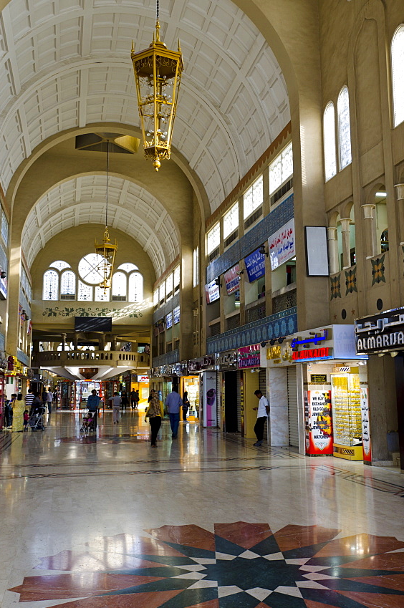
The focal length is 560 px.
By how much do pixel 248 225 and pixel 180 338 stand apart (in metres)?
9.15

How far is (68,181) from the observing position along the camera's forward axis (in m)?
27.9

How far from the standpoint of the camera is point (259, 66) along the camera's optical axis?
15439mm

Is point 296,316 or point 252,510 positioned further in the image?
point 296,316

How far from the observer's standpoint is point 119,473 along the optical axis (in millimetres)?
9720

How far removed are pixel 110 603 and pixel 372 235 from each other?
8.93 m

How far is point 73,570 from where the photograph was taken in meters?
4.48

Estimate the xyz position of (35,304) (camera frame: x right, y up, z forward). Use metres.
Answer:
(-10.76, 0.01, 36.26)

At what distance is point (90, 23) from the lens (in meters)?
16.1

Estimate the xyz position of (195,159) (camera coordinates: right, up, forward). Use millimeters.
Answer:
(-241, 5723, 22070)

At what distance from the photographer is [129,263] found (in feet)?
125

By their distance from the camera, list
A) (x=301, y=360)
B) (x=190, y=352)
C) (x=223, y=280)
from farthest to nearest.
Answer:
(x=190, y=352)
(x=223, y=280)
(x=301, y=360)

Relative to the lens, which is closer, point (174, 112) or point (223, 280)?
point (174, 112)

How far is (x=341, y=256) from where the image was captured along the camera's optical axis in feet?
43.1

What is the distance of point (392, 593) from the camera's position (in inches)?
154

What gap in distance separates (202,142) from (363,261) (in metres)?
11.4

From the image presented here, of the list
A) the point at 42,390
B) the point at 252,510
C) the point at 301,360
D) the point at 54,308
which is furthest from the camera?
the point at 42,390

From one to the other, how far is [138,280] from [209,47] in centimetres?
2281

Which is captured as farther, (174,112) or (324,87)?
(324,87)

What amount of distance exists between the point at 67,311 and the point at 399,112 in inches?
1157

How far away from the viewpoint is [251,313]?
1781 centimetres

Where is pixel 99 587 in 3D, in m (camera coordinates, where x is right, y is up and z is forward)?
(-0.73, -2.02, 4.09)

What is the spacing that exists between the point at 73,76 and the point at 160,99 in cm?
1050
